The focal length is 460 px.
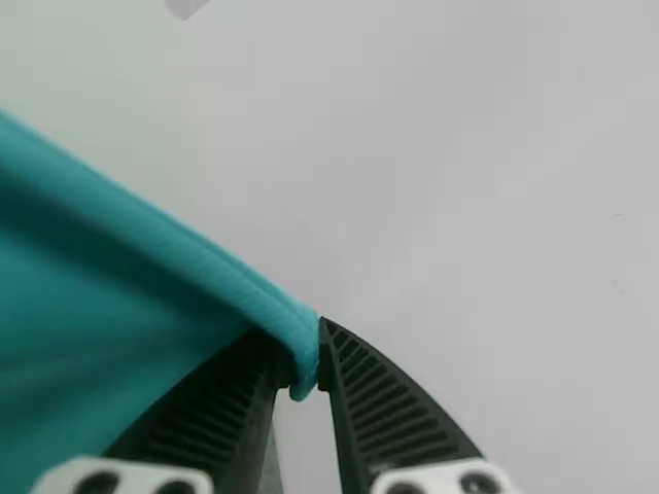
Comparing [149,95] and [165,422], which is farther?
[149,95]

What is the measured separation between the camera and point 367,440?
8.6 cm

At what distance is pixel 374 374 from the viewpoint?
0.342ft

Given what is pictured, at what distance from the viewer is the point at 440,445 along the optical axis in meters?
0.085

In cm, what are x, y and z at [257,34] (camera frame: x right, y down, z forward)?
(-6.8, -17.9, 39.1)

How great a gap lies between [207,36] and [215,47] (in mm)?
14

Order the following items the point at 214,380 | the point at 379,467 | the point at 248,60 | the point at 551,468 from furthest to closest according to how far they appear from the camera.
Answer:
the point at 248,60 → the point at 551,468 → the point at 214,380 → the point at 379,467

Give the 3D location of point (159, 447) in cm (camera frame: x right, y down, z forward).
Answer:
(-3.2, 3.5, 8.2)

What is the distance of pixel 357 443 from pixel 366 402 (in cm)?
1.1

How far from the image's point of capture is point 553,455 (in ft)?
1.059

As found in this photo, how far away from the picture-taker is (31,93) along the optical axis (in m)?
0.427

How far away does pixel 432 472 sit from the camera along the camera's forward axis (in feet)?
0.248

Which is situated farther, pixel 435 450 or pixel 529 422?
pixel 529 422

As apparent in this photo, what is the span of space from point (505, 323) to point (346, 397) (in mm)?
269

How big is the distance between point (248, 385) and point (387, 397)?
3.0cm

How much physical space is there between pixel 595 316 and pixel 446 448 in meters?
0.288

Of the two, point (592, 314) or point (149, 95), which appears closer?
point (592, 314)

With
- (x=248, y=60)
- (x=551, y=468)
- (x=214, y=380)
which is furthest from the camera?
(x=248, y=60)

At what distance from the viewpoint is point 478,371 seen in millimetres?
338

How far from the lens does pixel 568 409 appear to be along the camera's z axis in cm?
32.4

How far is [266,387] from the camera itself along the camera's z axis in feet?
0.333

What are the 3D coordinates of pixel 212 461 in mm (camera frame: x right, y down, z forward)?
(-22, 37, 80)
